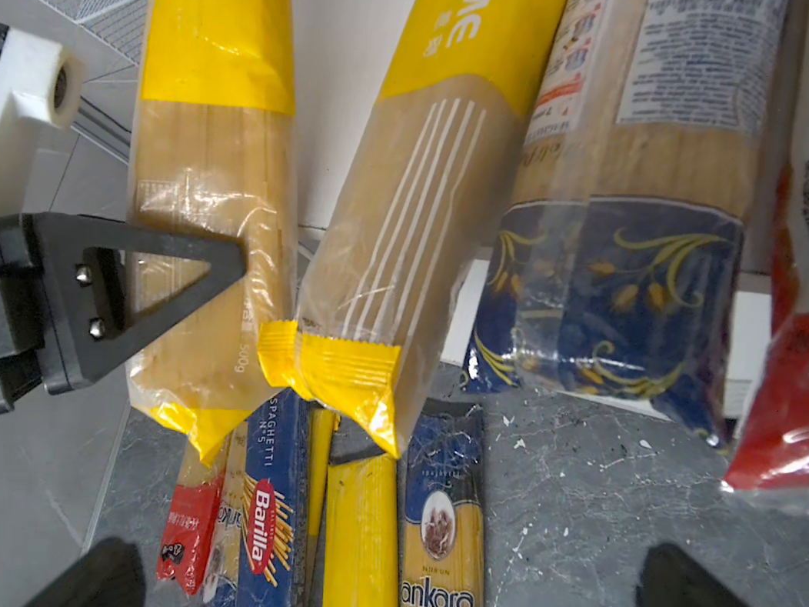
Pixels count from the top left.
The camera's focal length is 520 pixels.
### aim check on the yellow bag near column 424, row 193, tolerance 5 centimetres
Yep

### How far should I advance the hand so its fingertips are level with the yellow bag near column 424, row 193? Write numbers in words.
Eleven centimetres

